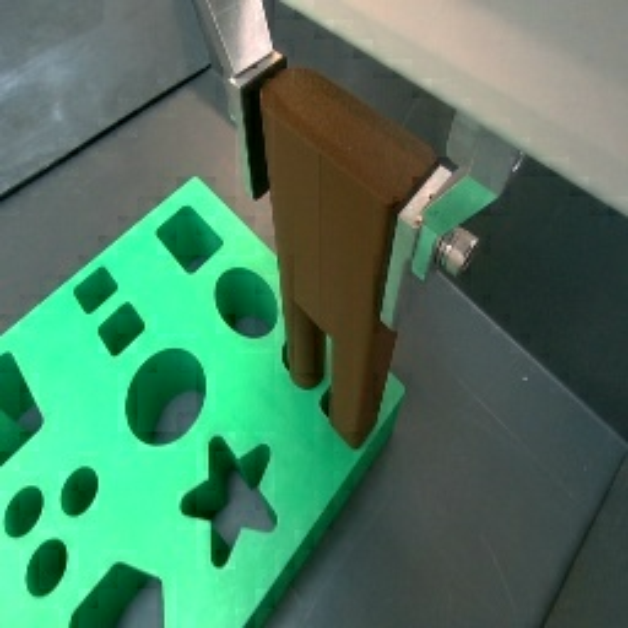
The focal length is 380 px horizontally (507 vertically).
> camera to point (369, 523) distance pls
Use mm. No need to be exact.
Its depth is about 257 mm.
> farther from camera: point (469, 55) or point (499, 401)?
It would be point (499, 401).
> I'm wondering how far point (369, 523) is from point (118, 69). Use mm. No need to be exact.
465 mm
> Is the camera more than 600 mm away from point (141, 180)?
nope
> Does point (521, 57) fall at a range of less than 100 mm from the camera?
yep
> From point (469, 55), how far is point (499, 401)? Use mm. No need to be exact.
Somewhere around 266 mm.
